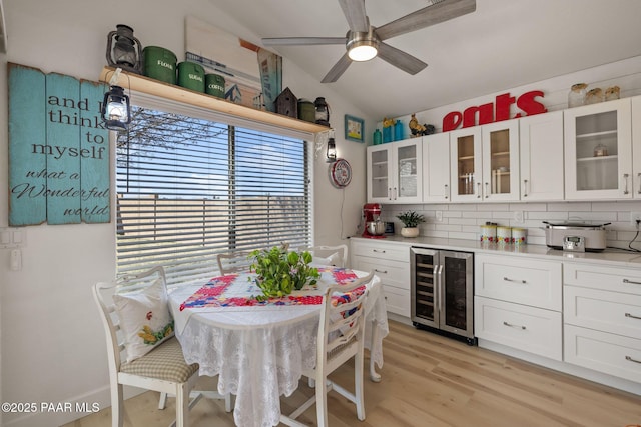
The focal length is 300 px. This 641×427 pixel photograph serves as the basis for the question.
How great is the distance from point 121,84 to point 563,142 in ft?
11.2

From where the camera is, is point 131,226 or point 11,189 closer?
point 11,189

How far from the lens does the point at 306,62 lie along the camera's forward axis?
314cm

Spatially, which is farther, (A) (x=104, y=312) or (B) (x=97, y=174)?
(B) (x=97, y=174)

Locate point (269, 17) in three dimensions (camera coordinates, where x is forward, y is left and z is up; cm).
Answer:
(264, 45, 174)

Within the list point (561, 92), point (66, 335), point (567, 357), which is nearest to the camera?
point (66, 335)

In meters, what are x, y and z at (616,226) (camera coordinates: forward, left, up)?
(2.53, -2.52, -0.11)

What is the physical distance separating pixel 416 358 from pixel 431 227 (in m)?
1.63

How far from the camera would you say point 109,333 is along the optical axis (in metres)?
1.52

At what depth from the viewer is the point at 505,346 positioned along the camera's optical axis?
2656 millimetres

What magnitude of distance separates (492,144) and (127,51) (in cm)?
312

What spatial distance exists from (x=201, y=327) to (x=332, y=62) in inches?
108

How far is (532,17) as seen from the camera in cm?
221

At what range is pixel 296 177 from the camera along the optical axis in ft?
10.9

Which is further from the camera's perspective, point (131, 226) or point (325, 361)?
point (131, 226)

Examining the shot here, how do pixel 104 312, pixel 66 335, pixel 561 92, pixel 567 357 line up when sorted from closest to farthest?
1. pixel 104 312
2. pixel 66 335
3. pixel 567 357
4. pixel 561 92

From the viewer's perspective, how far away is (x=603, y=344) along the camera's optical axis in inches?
84.6

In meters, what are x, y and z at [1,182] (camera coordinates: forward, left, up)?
(1.67, 1.79, 0.17)

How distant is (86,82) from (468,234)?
3.67 m

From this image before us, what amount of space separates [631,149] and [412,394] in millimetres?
2466

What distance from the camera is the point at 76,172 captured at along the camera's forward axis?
74.5 inches

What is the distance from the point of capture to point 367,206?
3.79 m

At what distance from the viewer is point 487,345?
2760 mm
